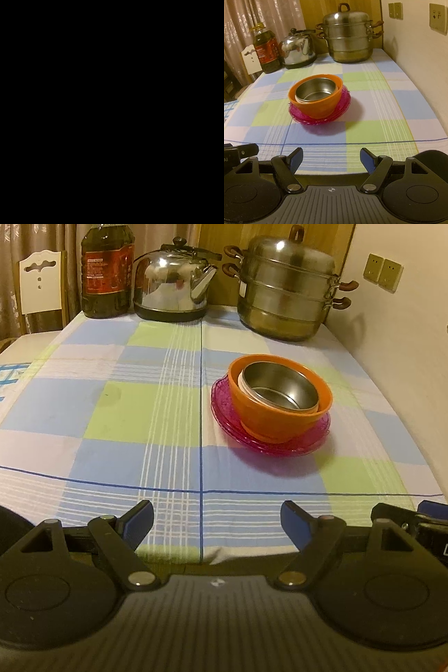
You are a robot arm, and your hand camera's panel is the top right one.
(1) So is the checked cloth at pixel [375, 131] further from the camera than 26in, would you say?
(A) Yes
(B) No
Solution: (B) No
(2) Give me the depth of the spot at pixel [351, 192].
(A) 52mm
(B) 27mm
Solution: (A) 52mm
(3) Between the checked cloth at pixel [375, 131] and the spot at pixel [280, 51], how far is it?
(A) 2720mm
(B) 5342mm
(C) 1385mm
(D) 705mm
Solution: (D) 705mm
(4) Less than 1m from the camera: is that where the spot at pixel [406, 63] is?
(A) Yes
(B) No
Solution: (A) Yes
